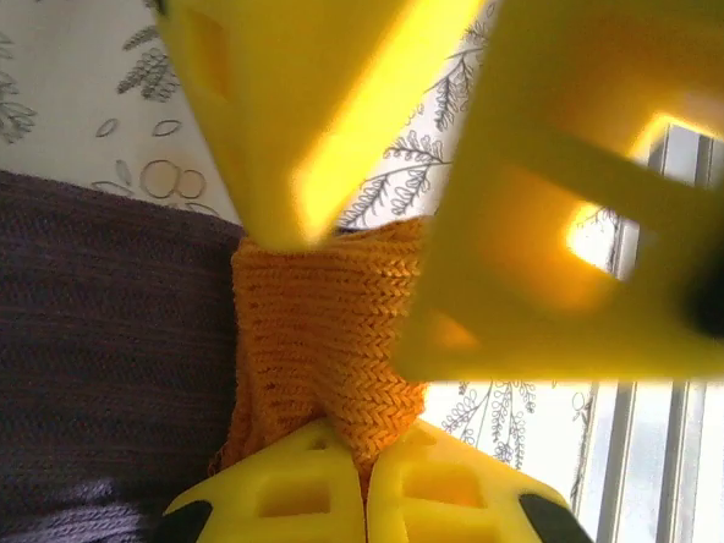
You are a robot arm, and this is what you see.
From where the picture was taken, the spot at pixel column 197, row 399 is about 3.8 in away.
From where the picture was taken, the spot at pixel column 89, row 395 is about 3.5 in away.
From where the picture was taken, the spot at pixel column 676, row 401 is about 7.0 in away.
From where the picture was taken, the spot at pixel column 166, row 136 is about 4.2 in away.
From where the picture was taken, the spot at pixel column 89, row 92 is about 4.0 in away.
From where the picture was taken, the spot at pixel column 384, row 256 is about 3.0 in away.
